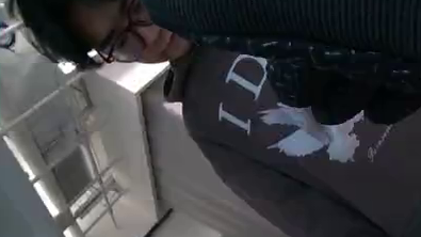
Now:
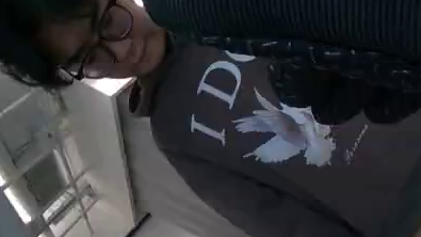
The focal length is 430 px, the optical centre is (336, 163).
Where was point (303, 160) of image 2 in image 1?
[326, 155]
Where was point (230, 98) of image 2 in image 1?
[256, 89]
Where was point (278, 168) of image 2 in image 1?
[301, 161]
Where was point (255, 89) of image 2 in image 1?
hidden
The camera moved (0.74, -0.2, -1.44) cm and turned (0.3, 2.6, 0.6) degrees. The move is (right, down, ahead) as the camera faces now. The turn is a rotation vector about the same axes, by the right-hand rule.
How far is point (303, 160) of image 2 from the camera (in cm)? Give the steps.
In image 1: (326, 155)
Lens distortion: small
Corrected for the turn = (326, 155) rotated by (-0.3, -2.6, -0.6) degrees = (306, 157)
Parallax in x = 306 − 303 = 3 px, too small to triangulate
Depth ≈ 58.3 cm
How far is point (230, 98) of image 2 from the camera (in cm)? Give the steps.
In image 1: (256, 89)
Lens distortion: small
Corrected for the turn = (256, 89) rotated by (-0.3, -2.6, -0.6) degrees = (235, 92)
Parallax in y = 92 − 98 = -6 px, too small to triangulate
Depth ≈ 59.1 cm
